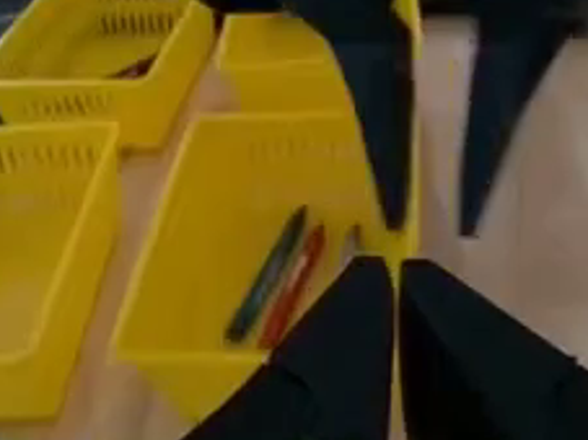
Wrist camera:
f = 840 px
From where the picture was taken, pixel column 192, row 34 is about 52cm away.
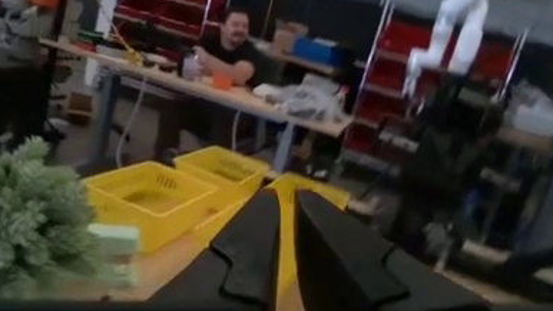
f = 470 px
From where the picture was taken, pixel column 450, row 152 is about 66cm away.
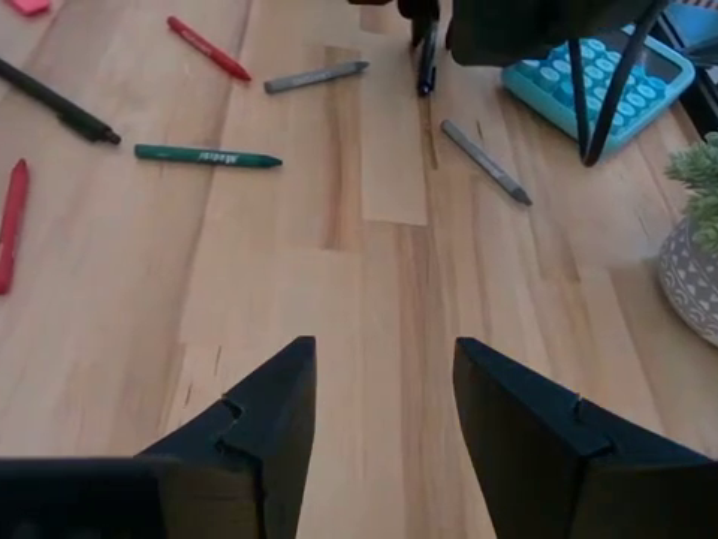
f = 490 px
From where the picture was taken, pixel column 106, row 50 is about 34cm away.
